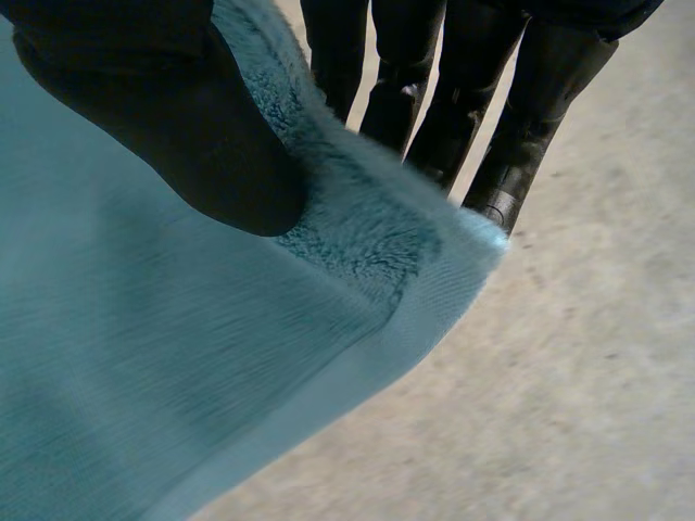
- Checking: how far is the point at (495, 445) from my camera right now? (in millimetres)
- Approximately 619 mm.
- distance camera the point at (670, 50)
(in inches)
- The depth is 27.6 in.
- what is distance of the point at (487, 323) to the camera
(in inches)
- I'd say 24.8 in.
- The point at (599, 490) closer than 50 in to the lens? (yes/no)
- yes
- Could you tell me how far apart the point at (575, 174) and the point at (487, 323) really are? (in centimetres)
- About 27.3 cm apart.
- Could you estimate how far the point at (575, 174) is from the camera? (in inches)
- Around 26.0 in.
